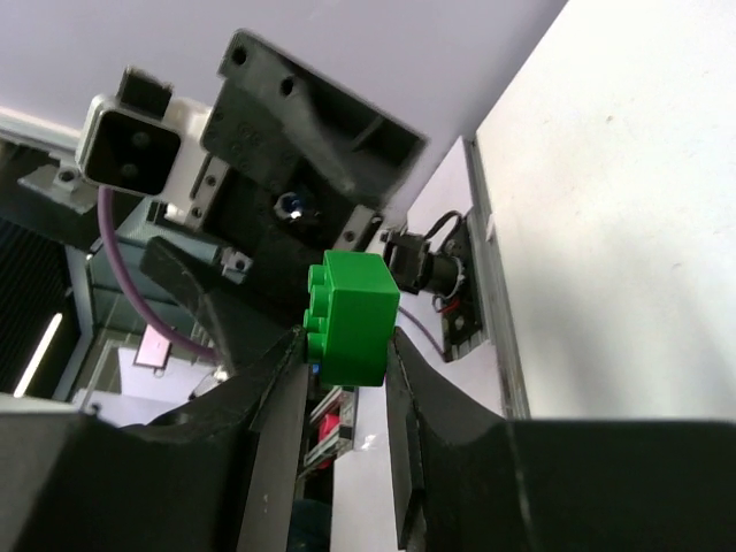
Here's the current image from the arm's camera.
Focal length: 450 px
From the viewpoint of this shot, is the point at x=536, y=76 under 40 cm away? Reply YES or NO.
Answer: NO
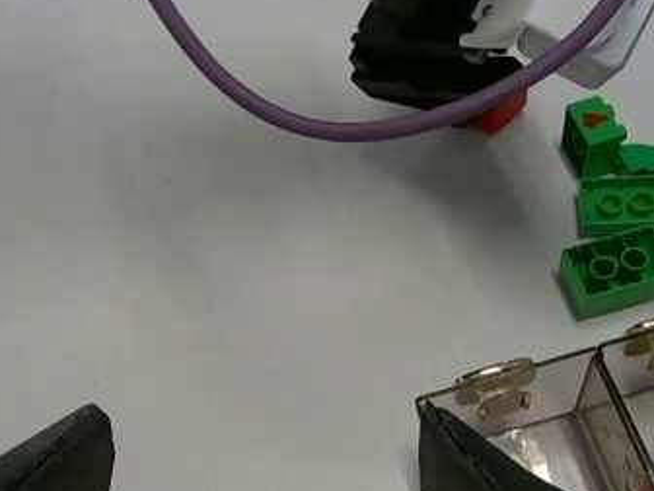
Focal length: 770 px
From the viewpoint of this shot, is the point at x=501, y=28 under 60 cm away? Reply YES or NO.
Answer: YES
